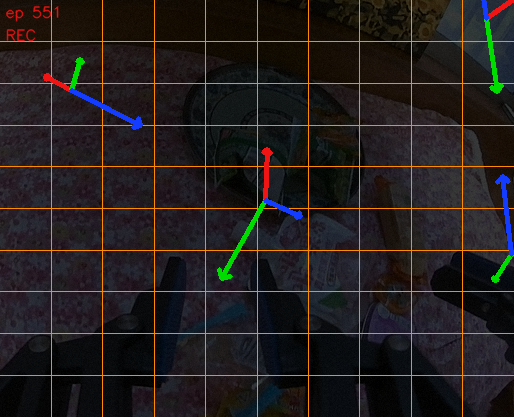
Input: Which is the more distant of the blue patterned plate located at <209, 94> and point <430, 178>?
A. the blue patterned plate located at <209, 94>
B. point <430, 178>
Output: B
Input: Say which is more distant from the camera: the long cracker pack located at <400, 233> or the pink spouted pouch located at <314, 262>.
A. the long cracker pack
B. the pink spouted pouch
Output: A
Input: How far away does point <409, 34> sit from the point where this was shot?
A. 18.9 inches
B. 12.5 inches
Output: B
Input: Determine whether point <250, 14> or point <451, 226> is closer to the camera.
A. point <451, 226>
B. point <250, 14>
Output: B
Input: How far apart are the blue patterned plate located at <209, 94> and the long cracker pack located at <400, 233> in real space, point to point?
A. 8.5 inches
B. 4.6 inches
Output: A
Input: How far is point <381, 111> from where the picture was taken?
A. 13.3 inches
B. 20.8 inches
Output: A
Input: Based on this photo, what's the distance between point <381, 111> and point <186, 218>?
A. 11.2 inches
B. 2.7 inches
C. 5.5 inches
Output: A
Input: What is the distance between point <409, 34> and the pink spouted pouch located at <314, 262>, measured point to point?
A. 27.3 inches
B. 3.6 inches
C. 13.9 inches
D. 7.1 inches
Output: C
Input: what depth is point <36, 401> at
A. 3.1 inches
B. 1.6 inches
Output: B
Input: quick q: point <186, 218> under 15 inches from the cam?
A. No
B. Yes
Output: B
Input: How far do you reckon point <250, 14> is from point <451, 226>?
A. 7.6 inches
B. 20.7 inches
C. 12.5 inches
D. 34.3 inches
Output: C
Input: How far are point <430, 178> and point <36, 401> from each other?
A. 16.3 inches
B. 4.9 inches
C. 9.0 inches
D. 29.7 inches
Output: A
